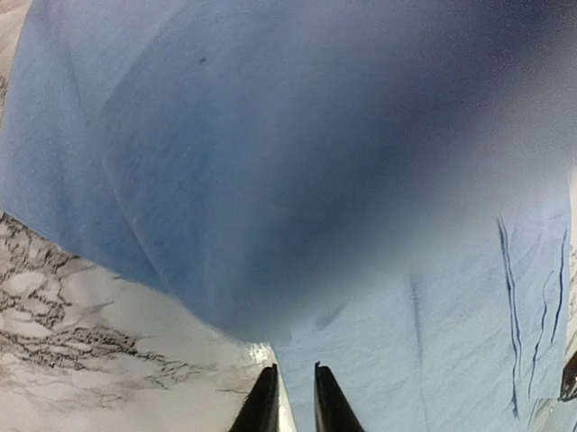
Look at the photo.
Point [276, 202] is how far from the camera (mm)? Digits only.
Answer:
141
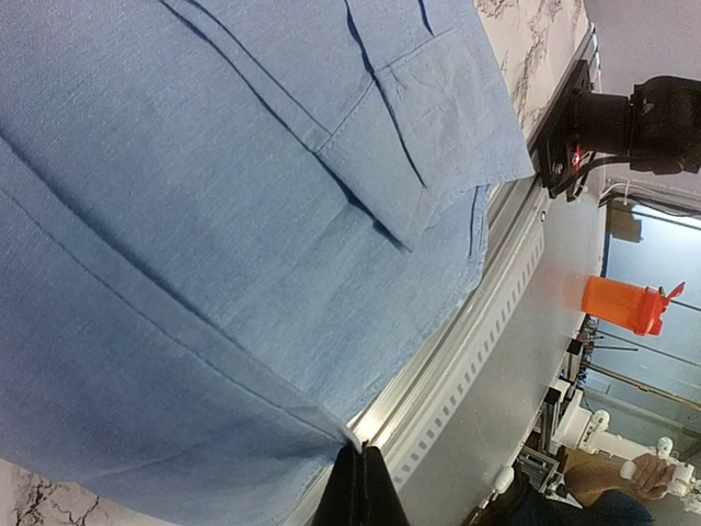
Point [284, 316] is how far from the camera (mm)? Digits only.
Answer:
127
